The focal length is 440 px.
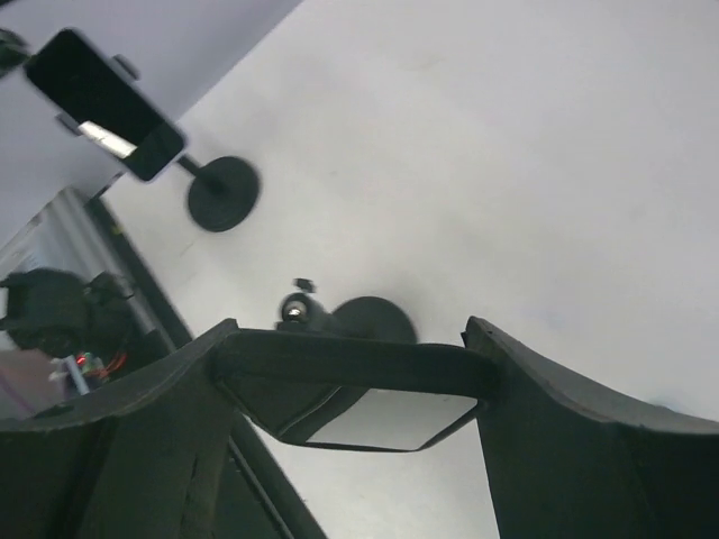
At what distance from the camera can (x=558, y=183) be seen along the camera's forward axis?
46.5cm

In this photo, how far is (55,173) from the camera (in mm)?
694

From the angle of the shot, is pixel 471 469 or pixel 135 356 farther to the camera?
pixel 135 356

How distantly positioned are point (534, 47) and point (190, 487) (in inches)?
23.52

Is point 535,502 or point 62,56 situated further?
point 62,56

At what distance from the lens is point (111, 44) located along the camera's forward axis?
2.064 ft

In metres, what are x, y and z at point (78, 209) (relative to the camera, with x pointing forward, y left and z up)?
(0.689, 0.449, 0.105)

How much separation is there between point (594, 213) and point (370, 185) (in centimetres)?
25.0

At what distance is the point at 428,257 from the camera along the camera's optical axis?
0.483 m

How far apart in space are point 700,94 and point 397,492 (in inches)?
19.96

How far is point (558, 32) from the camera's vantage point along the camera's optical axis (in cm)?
52.8

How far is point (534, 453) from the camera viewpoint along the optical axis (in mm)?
88

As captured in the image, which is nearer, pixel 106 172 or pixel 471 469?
pixel 471 469

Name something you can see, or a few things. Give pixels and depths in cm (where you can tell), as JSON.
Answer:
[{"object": "phone", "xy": [354, 382], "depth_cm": 10.6}, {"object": "stand", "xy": [337, 318]}]

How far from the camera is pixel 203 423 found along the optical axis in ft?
0.345

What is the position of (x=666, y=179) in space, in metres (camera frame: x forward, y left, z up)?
(0.433, -0.306, 0.096)

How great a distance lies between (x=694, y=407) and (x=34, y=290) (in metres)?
0.638

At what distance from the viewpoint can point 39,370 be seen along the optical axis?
0.589 metres
